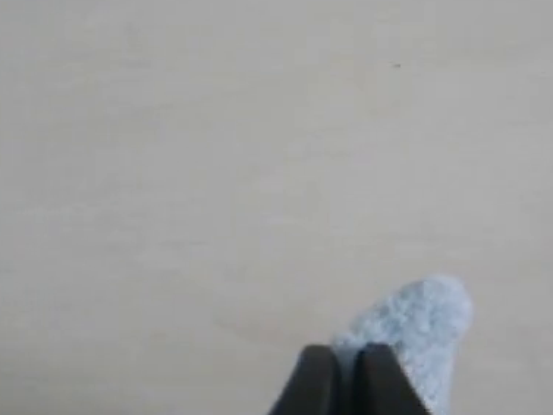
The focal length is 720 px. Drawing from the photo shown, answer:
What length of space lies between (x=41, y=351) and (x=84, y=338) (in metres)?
0.013

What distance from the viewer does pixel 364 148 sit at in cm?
22.7

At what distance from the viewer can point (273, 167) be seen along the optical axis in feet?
0.747

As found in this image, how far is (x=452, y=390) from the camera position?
0.692 ft

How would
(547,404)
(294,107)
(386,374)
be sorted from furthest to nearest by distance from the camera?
(294,107)
(547,404)
(386,374)

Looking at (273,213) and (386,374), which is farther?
(273,213)

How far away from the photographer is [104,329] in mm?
222

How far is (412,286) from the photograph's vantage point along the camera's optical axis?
21.6cm

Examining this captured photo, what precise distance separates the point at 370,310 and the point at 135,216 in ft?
0.254

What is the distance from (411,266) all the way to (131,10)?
0.122 m

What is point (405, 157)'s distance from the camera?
225mm

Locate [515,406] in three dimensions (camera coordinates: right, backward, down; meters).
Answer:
(0.070, -0.209, 0.059)

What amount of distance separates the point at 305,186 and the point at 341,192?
0.011 meters

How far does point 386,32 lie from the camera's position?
0.767 feet

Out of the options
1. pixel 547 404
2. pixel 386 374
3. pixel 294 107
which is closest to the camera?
pixel 386 374

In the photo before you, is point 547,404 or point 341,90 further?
point 341,90

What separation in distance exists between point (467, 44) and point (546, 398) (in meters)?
0.113

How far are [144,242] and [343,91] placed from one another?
0.078 meters

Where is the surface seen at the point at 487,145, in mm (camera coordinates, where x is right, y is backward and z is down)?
(67, -224, -20)

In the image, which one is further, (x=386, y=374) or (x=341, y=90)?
(x=341, y=90)

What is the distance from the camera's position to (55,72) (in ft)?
0.783

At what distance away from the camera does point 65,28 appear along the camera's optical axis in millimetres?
241

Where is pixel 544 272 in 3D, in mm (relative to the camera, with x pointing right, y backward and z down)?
(82, -215, 20)
